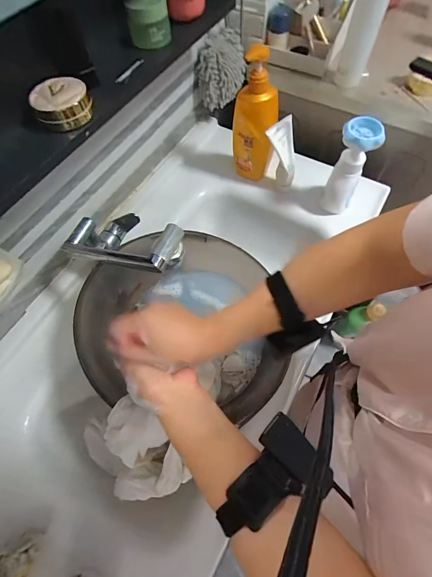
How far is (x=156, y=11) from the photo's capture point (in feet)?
1.438

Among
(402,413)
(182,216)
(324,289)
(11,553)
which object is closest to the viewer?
(402,413)

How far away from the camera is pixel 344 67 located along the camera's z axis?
2.279 feet

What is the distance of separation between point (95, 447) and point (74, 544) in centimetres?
13.1

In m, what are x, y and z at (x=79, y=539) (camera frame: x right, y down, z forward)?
(-0.198, 0.363, 0.437)

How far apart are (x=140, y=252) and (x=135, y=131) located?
0.248 m

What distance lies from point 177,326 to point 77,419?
1.522 feet

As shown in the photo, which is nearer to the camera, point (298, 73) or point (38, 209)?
point (38, 209)

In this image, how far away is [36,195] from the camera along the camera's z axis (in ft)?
1.623

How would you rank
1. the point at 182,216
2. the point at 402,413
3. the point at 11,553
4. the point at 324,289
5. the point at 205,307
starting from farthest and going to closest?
the point at 182,216, the point at 205,307, the point at 11,553, the point at 324,289, the point at 402,413

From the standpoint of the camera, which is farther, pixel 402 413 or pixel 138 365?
pixel 138 365

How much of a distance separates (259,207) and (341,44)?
37.7cm

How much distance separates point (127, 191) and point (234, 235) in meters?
0.265

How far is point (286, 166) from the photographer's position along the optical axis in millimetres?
674

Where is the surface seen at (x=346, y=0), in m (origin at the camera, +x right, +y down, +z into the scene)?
(0.287, -0.629, 0.661)

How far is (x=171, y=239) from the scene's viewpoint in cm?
41.0

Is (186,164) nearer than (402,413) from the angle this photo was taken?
No

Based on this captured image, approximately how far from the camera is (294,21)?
0.654m

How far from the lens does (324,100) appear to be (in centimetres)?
69.6

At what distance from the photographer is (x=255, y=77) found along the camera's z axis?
542 millimetres

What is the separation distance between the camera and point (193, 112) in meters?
0.747

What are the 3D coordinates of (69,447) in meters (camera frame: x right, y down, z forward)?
(-0.263, 0.284, 0.542)

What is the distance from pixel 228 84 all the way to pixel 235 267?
427mm
